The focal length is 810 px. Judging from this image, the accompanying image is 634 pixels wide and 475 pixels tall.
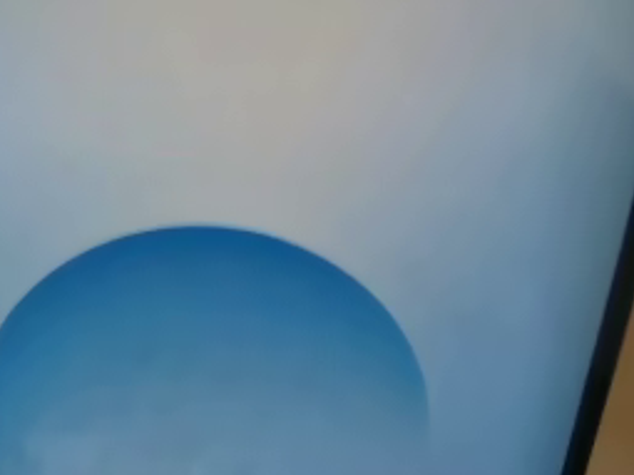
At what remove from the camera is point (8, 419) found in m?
0.075

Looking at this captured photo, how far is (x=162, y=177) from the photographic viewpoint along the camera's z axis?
2.78 inches

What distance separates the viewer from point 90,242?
2.81 inches

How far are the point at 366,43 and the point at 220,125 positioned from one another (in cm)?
1.4

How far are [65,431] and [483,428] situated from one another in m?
0.042

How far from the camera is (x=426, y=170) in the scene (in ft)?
0.240

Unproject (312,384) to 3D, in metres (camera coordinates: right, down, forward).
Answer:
(-0.001, 0.014, 0.079)

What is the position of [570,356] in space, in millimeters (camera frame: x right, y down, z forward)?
(24, 12, 80)

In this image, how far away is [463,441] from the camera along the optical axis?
0.082 m

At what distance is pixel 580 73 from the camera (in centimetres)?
7.2

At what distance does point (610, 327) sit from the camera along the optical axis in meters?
0.080

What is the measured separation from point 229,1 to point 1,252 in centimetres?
3.0

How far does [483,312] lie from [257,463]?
2.7 cm

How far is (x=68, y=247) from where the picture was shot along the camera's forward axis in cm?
7.1

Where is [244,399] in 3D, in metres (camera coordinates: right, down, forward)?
(-0.007, 0.016, 0.078)

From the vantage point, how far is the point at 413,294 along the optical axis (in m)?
0.077

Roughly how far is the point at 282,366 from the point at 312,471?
12 mm
